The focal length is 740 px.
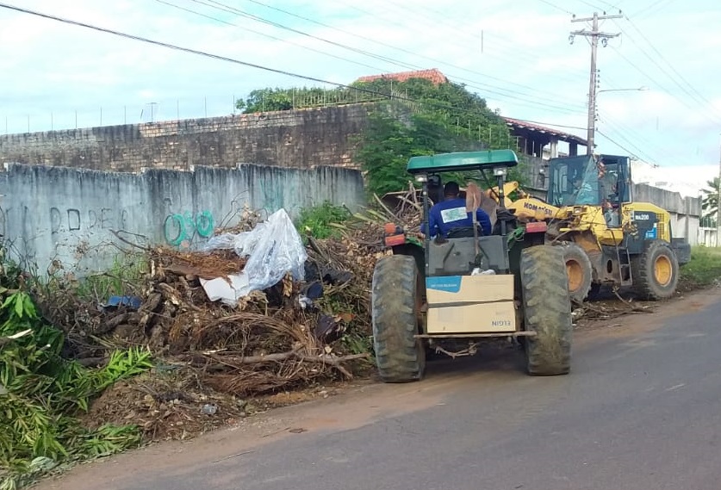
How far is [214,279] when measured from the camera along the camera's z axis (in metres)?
9.37

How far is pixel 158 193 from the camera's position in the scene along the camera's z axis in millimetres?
13977

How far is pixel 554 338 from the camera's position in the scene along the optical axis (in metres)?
7.95

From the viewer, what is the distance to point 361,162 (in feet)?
63.8

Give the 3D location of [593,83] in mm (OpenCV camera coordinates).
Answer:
(9430, -6507, 30062)

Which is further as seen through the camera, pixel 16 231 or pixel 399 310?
pixel 16 231

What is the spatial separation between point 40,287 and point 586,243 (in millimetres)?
9788

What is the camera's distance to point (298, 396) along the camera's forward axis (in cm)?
826

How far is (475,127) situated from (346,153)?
5723 millimetres

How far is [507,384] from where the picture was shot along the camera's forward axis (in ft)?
26.4

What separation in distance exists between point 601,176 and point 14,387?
38.6 ft

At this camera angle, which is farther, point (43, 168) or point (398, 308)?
point (43, 168)

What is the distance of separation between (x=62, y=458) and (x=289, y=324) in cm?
341

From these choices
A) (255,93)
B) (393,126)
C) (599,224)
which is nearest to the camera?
(599,224)

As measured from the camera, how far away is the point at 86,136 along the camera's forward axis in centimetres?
2345

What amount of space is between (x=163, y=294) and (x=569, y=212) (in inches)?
322

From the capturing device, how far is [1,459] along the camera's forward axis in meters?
6.18

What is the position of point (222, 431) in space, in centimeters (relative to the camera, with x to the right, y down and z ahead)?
(-129, 175, 697)

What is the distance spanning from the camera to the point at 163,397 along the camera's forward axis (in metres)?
7.24

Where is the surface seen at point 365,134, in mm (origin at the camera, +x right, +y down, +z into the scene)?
(136, -2910, 19641)

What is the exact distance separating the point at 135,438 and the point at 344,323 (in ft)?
11.8

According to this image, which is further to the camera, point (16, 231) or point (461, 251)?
point (16, 231)

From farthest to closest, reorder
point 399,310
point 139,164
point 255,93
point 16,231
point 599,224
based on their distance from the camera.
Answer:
1. point 255,93
2. point 139,164
3. point 599,224
4. point 16,231
5. point 399,310
